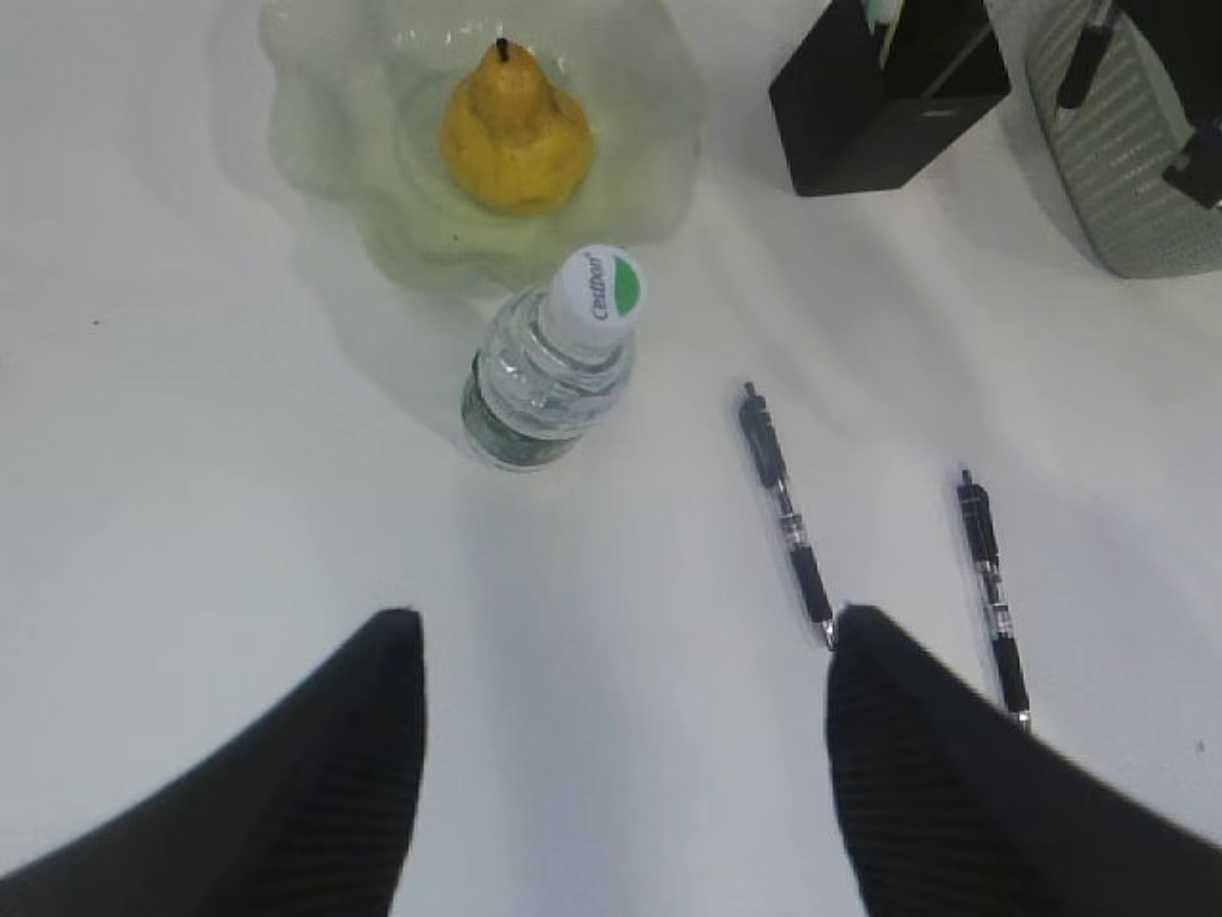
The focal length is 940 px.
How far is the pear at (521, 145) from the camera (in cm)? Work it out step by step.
Physical size ≈ 7.3 cm
Edges: (461, 85), (570, 194)
Size in pixels = √((570 - 461)² + (194 - 85)²) = 154 px
Distance = focal length · physical size / size in pixels = 940 · 7.3 / 154 = 44.6 cm
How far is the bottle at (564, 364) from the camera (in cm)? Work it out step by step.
Physical size ≈ 5.7 cm
Edges: (505, 304), (608, 408)
Size in pixels = √((608 - 505)² + (408 - 304)²) = 146 px
Distance = focal length · physical size / size in pixels = 940 · 5.7 / 146 = 36.7 cm
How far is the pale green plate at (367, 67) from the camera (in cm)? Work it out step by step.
Physical size ≈ 20.5 cm
Edges: (272, 148), (697, 148)
Size in pixels = 697 - 272 = 425 px
Distance = focal length · physical size / size in pixels = 940 · 20.5 / 425 = 45.3 cm
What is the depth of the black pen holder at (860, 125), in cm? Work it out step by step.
Physical size ≈ 12.9 cm
Edges: (773, 103), (1008, 80)
Size in pixels = √((1008 - 773)² + (103 - 80)²) = 236 px
Distance = focal length · physical size / size in pixels = 940 · 12.9 / 236 = 51.4 cm
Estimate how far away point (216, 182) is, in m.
0.47
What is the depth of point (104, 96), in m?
0.46
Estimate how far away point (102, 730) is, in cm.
39.6
